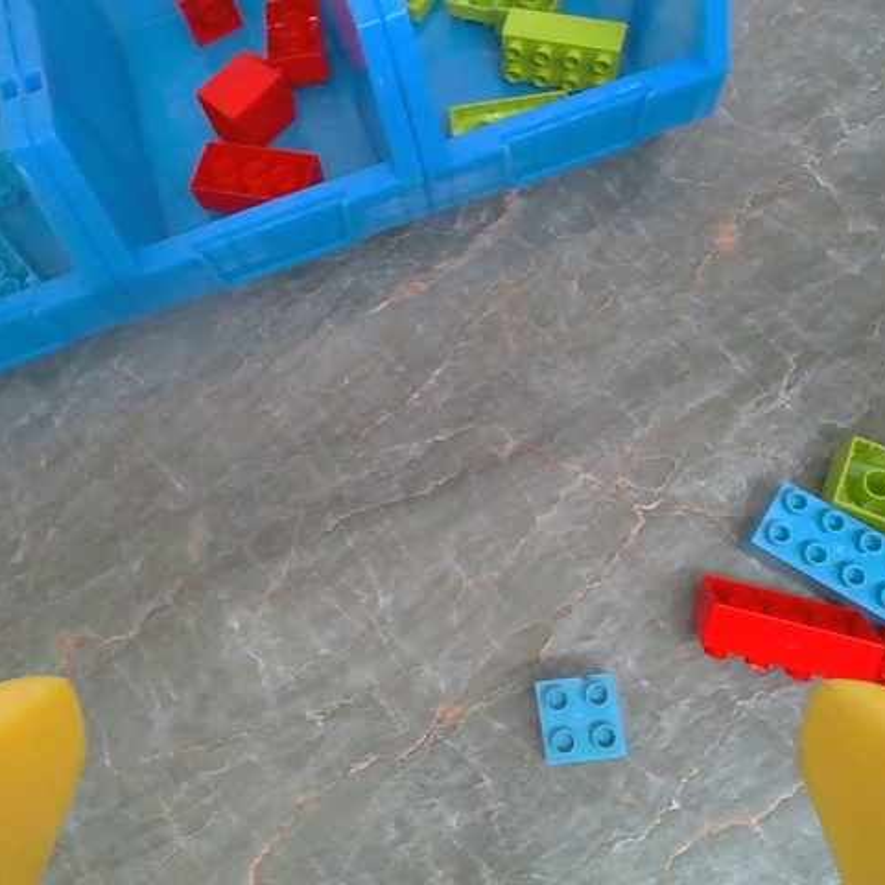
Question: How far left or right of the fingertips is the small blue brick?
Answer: right 5.7 centimetres

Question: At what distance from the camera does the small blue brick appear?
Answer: 28.9 centimetres

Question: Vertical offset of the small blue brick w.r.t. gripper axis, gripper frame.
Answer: down 15.2 centimetres

